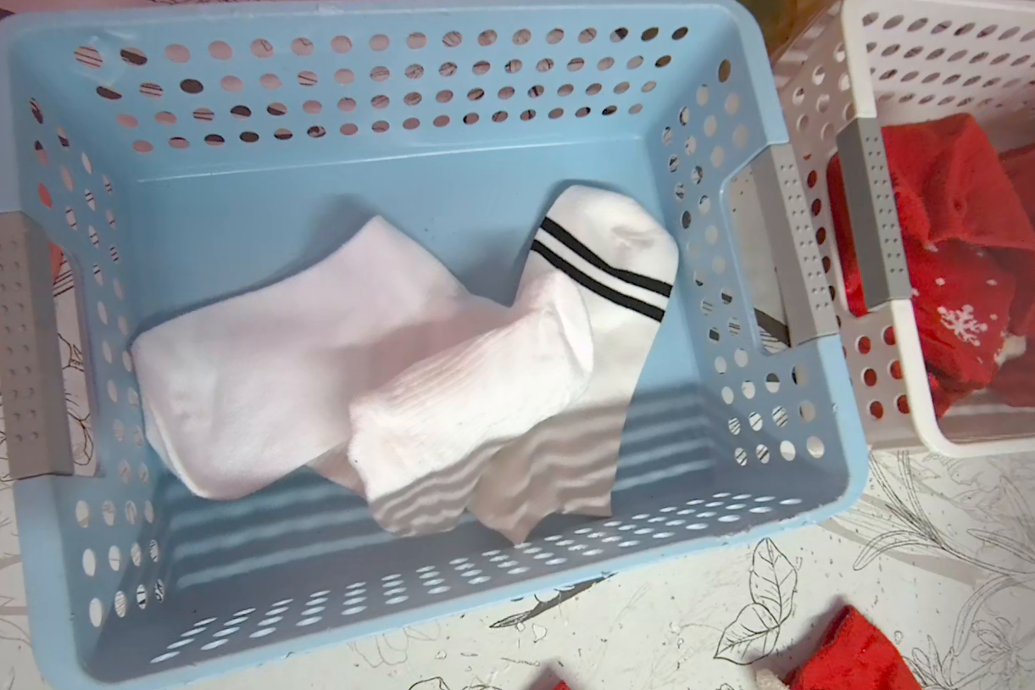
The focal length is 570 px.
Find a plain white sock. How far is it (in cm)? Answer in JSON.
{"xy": [253, 371], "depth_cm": 25.1}
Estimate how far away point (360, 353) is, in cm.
26.1
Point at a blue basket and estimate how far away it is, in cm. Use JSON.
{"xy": [197, 141], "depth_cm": 25.3}
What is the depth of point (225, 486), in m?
0.238
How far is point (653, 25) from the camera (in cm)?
24.4
